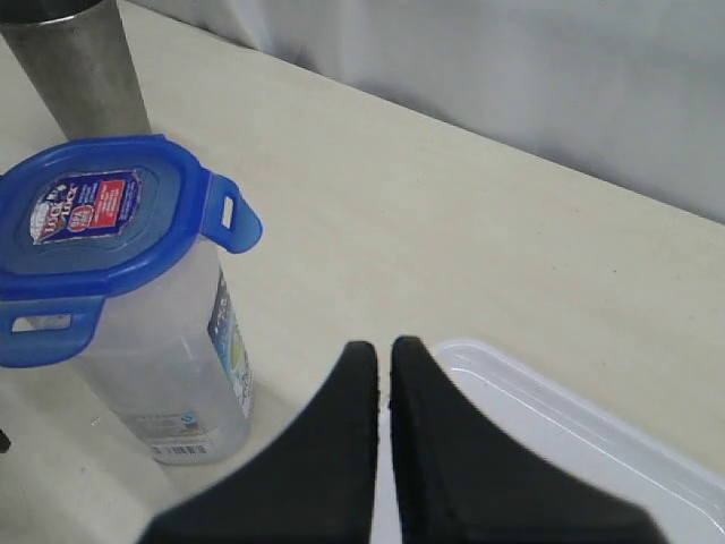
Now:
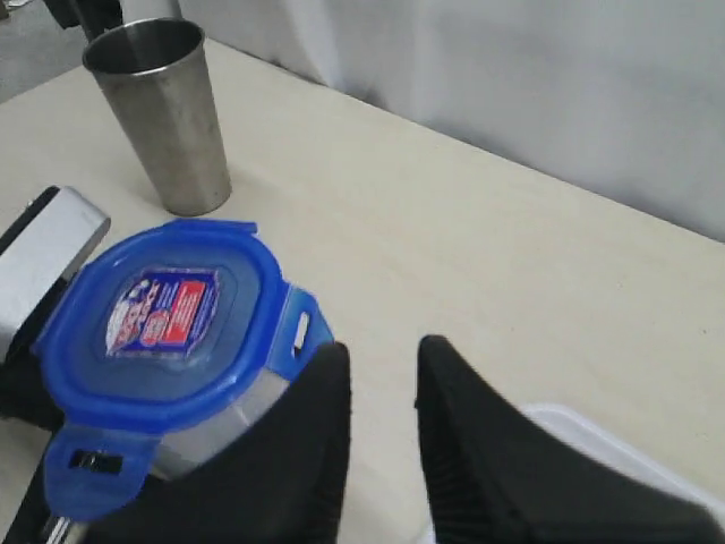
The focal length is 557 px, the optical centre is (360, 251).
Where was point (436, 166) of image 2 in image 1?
[365, 125]
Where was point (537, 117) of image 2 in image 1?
[459, 74]
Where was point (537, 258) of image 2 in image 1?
[459, 210]
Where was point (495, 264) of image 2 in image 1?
[420, 216]
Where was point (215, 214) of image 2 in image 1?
hidden
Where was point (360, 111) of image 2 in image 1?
[290, 74]
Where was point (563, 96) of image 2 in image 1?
[481, 52]
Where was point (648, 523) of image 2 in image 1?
on the gripper
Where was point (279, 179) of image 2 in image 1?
[206, 141]
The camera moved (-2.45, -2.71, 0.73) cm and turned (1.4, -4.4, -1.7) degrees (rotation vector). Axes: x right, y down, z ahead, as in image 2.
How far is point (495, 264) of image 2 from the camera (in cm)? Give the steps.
Match in image 1: (420, 216)
Lens distortion: small
With the camera's turn undone = (420, 216) rotated by (-1.4, 4.4, 1.7) degrees = (464, 232)
Disparity in y = 232 - 264 = -32 px
Pixels from centre = 232 - 251 = -19 px
Depth = (focal length * move down - pixels from centre * move ahead) / disparity = (557 * (-2.71) - (-19) * 0.73) / (-32) = (-1509.47 - (-13.87)) / (-32) = -1495.6 / (-32) = 46.7 cm
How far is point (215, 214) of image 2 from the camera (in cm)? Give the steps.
Match in image 1: hidden, so can't triangulate
Depth by eye ~ 52.5 cm
